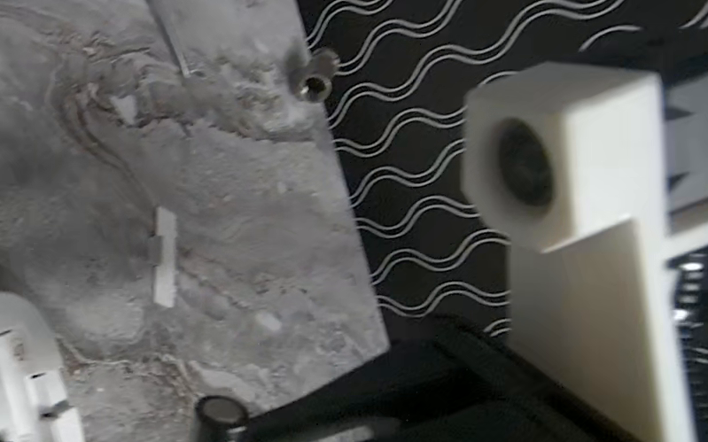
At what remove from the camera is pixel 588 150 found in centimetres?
16.0

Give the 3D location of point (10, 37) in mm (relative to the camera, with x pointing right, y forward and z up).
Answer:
(-168, 272, 89)

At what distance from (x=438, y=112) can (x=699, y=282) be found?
48.1 cm

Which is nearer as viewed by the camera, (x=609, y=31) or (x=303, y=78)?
(x=303, y=78)

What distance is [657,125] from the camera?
0.17 metres

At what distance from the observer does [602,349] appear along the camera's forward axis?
182mm

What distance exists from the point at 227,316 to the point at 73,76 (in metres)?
0.17

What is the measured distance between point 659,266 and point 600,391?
0.04 meters

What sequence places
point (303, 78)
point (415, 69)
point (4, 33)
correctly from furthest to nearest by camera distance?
point (415, 69), point (303, 78), point (4, 33)

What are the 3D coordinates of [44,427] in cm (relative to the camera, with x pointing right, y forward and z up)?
(-11.3, 19.5, -7.2)

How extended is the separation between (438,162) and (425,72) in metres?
0.08

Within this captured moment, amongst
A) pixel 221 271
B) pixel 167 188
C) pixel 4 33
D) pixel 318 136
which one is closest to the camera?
pixel 4 33

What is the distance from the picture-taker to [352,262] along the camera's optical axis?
595mm

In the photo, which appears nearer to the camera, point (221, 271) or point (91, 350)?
point (91, 350)

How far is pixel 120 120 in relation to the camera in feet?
1.10

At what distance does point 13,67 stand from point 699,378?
28.4 centimetres

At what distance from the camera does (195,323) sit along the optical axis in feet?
1.16

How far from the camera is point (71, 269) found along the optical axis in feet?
0.89

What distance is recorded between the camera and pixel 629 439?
6.97 inches

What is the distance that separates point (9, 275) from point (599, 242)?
0.22m

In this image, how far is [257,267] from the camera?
1.430 feet

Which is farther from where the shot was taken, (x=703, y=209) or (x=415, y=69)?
(x=415, y=69)

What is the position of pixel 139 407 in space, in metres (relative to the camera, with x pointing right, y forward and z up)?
(-0.111, 0.293, -0.092)
